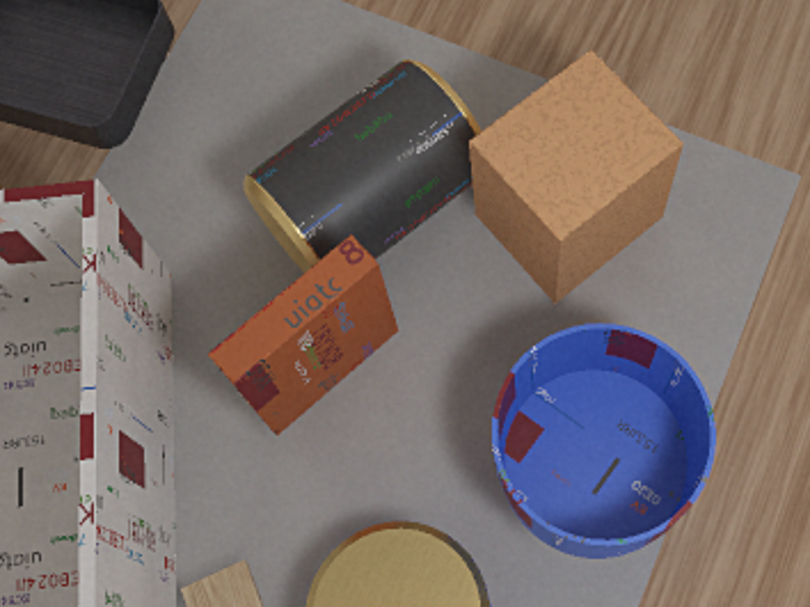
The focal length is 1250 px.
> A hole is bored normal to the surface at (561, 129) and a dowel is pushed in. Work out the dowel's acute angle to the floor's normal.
Around 0°.
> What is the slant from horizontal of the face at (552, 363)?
Around 88°.
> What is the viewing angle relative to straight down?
Around 19°.
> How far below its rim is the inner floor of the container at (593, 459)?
Around 6.4 centimeters.
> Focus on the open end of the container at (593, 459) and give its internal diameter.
Around 9.6 centimeters.
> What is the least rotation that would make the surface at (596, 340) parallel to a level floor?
Around 88°.
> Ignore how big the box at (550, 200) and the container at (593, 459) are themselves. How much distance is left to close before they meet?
Around 3.4 centimeters.
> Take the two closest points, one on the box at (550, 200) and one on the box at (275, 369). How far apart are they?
Around 7.2 centimeters.
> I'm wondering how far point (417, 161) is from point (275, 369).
Around 12.7 centimeters.
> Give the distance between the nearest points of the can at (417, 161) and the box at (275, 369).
Around 0.9 centimeters.
